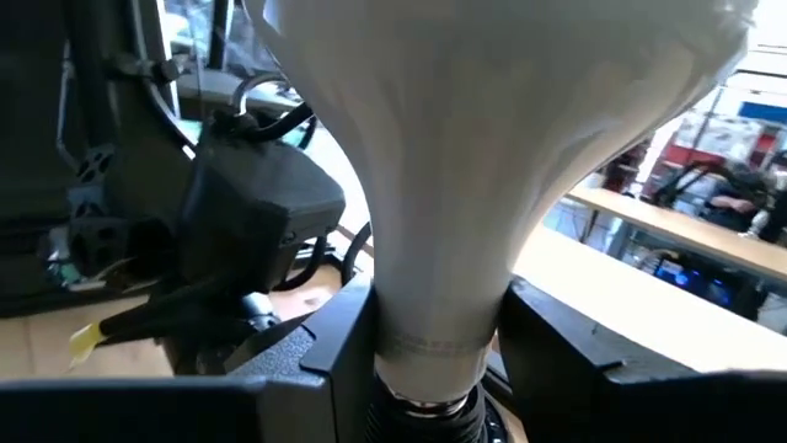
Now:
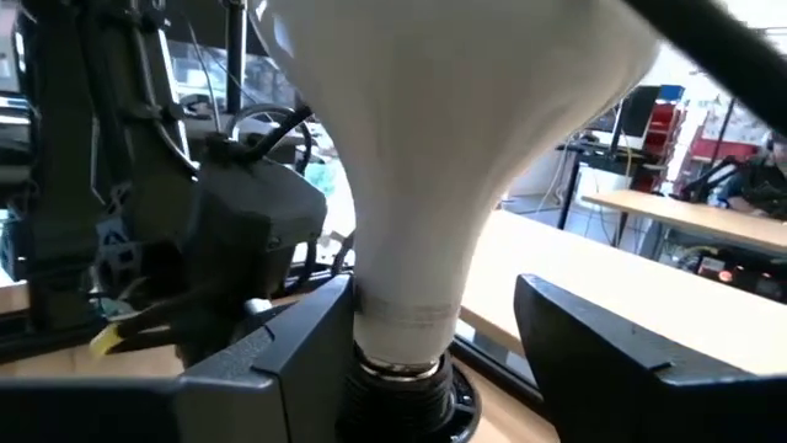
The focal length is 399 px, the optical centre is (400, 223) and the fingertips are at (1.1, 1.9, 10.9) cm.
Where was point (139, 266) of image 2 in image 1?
[124, 247]
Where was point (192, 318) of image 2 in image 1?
[186, 310]
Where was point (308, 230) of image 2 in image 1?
[324, 225]
